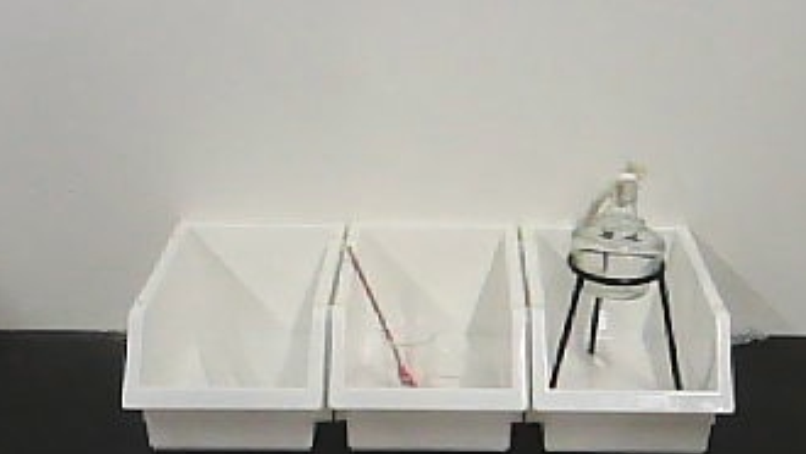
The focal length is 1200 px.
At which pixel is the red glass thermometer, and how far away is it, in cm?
(406, 374), 103.9 cm
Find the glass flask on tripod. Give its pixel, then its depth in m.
(619, 252), 1.005 m
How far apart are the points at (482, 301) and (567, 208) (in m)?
0.118
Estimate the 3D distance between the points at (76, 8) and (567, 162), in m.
0.448
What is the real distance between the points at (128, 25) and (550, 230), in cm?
41.3
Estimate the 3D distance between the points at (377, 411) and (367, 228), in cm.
22.6
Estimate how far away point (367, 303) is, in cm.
110.6
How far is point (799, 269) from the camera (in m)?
1.114
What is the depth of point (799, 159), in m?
1.073
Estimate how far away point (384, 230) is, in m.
1.101
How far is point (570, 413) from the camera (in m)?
0.922
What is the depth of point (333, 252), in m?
1.084
